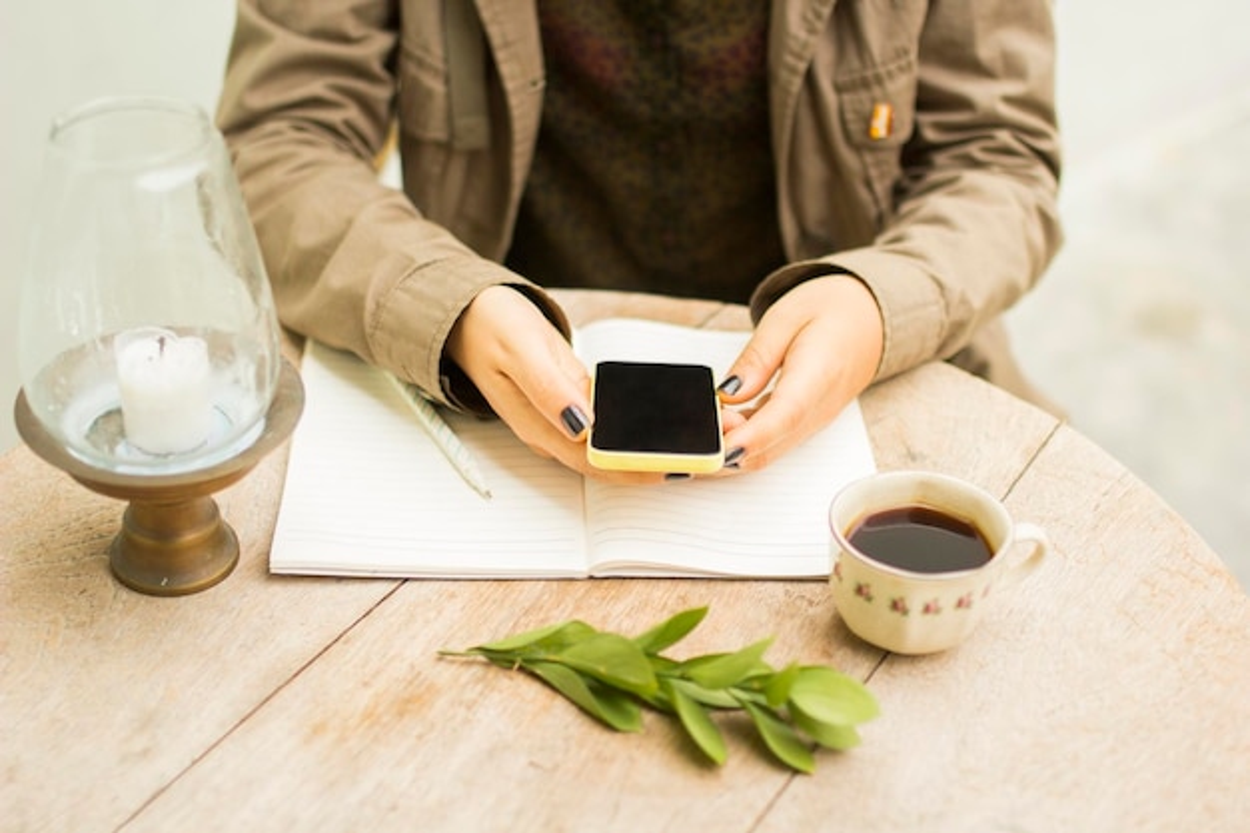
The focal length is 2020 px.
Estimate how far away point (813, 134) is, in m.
1.33
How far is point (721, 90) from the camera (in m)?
1.34
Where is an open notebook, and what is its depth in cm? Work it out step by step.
Location: (540, 500)
Edges: (288, 482), (869, 470)
Size in pixels = sqrt((869 - 288)^2 + (482 - 470)^2) = 581 px
Real size ≈ 29.7 cm
Depth = focal length * real size / size in pixels = 2020 * 29.7 / 581 = 103.3 cm
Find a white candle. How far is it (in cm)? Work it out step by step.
Location: (164, 390)
Edges: (152, 328), (176, 452)
Size in pixels = sqrt((176 - 152)^2 + (452 - 328)^2) = 126 px
Real size ≈ 5.8 cm
Depth = focal length * real size / size in pixels = 2020 * 5.8 / 126 = 93.0 cm
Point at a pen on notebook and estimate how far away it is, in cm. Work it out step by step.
Location: (442, 436)
Edges: (392, 374), (490, 498)
Size in pixels = sqrt((490 - 392)^2 + (498 - 374)^2) = 158 px
Real size ≈ 8.4 cm
Depth = focal length * real size / size in pixels = 2020 * 8.4 / 158 = 107.4 cm
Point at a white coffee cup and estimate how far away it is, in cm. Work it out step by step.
Location: (933, 586)
Edges: (829, 582), (1045, 534)
Size in pixels = sqrt((1045 - 829)^2 + (582 - 534)^2) = 221 px
Real size ≈ 10.3 cm
Depth = focal length * real size / size in pixels = 2020 * 10.3 / 221 = 94.1 cm
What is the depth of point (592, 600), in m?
0.98
